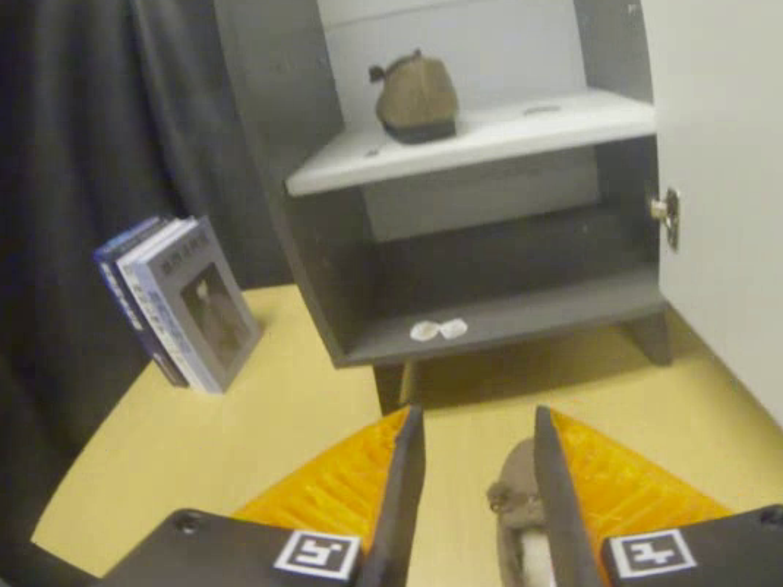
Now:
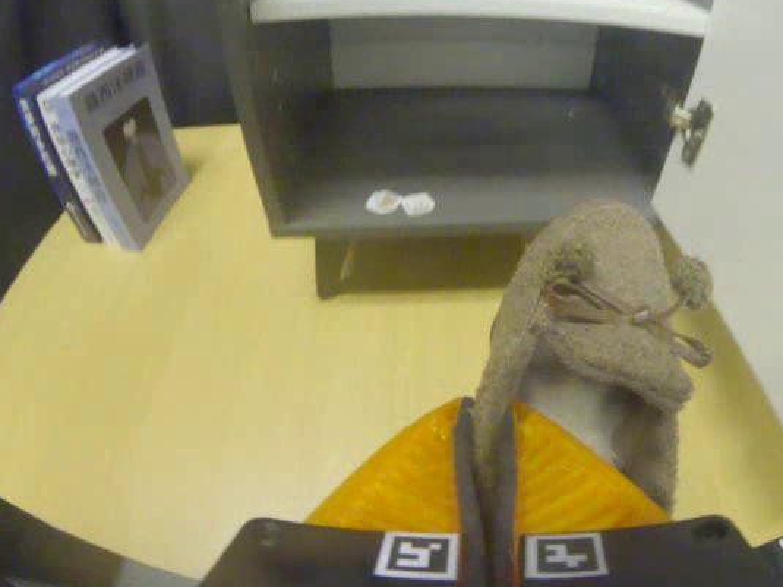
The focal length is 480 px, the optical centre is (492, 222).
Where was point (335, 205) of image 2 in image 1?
[385, 338]
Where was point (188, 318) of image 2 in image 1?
[271, 443]
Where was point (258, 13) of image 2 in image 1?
[293, 188]
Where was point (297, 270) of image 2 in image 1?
[363, 396]
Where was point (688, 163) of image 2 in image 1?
[674, 247]
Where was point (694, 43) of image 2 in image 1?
[651, 140]
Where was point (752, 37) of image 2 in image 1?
[699, 120]
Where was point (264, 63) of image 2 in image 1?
[305, 224]
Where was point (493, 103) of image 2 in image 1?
[515, 231]
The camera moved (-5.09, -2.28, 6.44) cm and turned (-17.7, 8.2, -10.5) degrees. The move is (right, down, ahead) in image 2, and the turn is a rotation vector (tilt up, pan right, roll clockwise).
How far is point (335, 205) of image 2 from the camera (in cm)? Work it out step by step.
Match in image 1: (385, 338)
Lens distortion: too large to triangulate
Depth ≈ 41.0 cm
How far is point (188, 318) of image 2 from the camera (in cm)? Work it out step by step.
Match in image 1: (271, 443)
Lens distortion: too large to triangulate
Depth ≈ 43.5 cm
